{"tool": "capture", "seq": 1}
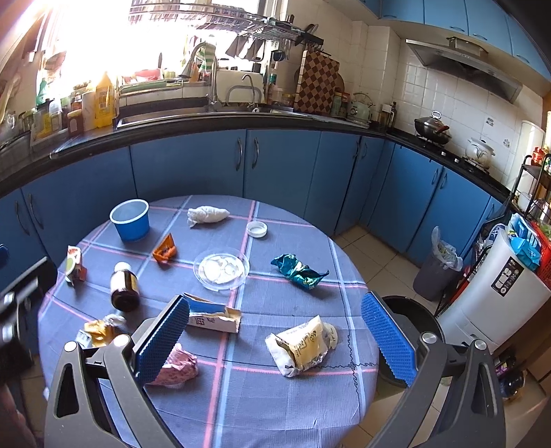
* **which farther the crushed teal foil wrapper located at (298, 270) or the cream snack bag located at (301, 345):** the crushed teal foil wrapper
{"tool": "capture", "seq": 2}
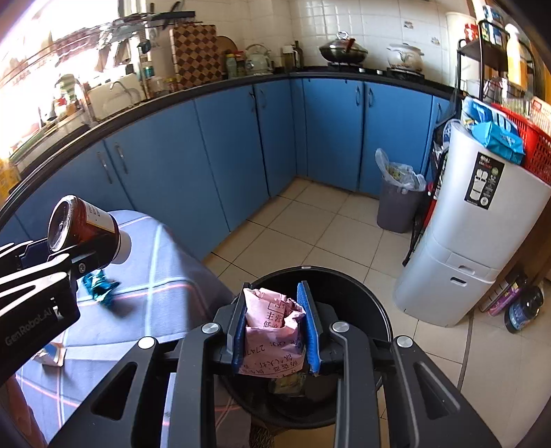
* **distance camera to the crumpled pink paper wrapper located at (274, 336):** 3 inches
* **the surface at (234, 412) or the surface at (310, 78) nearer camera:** the surface at (234, 412)
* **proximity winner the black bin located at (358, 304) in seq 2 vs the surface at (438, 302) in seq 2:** the black bin located at (358, 304) in seq 2
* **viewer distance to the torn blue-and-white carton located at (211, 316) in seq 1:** 9 inches
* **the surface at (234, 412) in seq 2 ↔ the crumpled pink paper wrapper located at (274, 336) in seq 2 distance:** 10 inches
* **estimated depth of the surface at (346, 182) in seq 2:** 53 inches
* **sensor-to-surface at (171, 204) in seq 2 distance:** 30 inches
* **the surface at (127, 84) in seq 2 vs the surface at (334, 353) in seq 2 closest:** the surface at (334, 353) in seq 2
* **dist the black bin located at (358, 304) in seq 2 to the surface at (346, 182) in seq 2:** 47 inches
